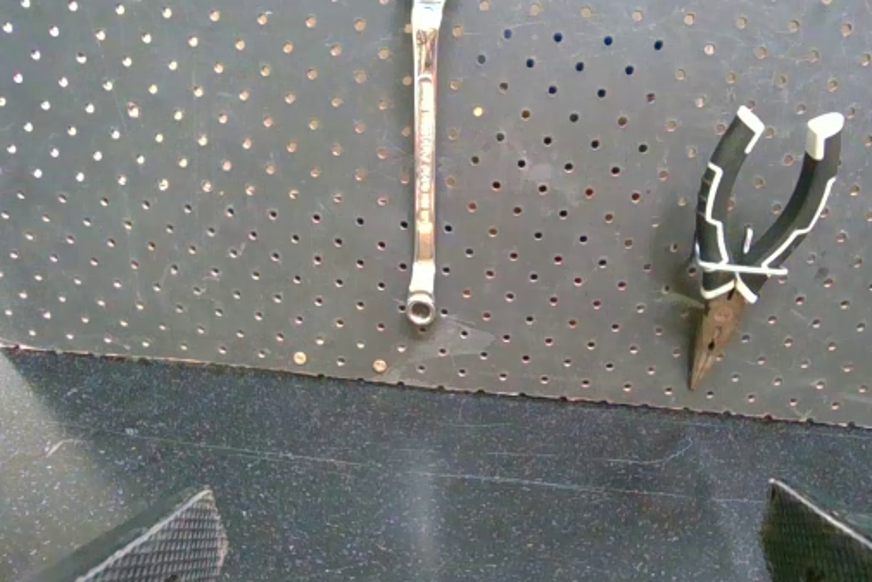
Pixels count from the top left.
Input: How far across, left or right, is the wrench near <425, 164> from the jaws? Round it.
Output: My estimate is 4 cm to the left.
Input: How far is it, along the gripper's heading, from the fingertips to the wrench near <425, 164>? Round it.
Output: I'd say 24 cm.
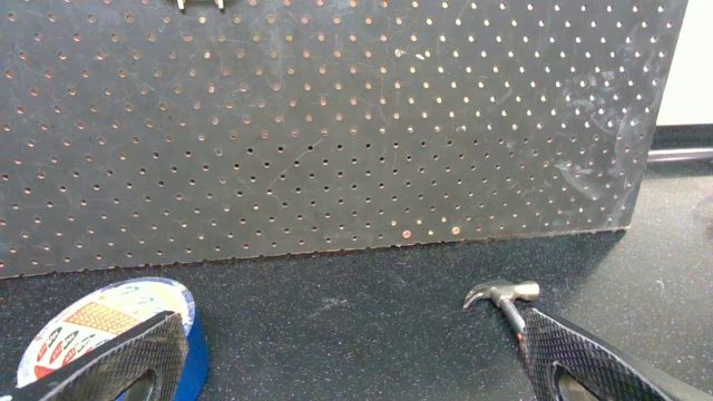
Input: How far across, left or right, is the tape roll near <100, 328> from the jaws? Round it.
Output: My estimate is 16 cm to the left.
Input: How far is it, along the gripper's heading, from the fingertips to the tape roll near <100, 328>? Round it.
Output: I'd say 9 cm.
